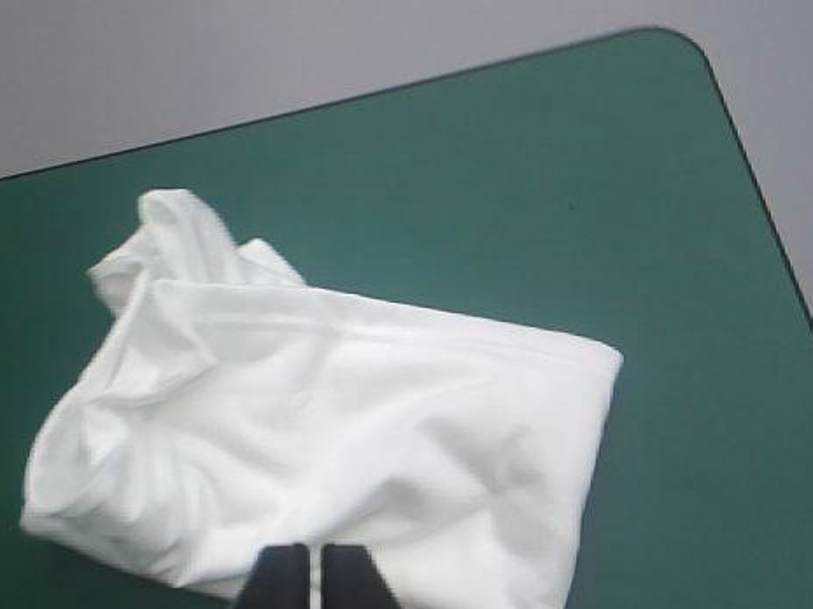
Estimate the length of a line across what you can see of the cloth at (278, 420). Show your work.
Physical size ≈ 26.3 cm
Endpoints: (92, 360), (580, 518)
Size in the image = sqrt((580 - 92)^2 + (518 - 360)^2) = 513 px
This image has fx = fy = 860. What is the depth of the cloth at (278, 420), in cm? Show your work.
Distance from the camera = focal length * physical size / size in the image = 860 * 26.3 / 513 = 44.1 cm
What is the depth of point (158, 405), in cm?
46.0
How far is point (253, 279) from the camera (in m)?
0.471
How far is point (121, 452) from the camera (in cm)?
45.2
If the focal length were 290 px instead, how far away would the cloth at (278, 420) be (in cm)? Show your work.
Distance from the camera = focal length * physical size / size in the image = 290 * 26.3 / 513 = 14.9 cm
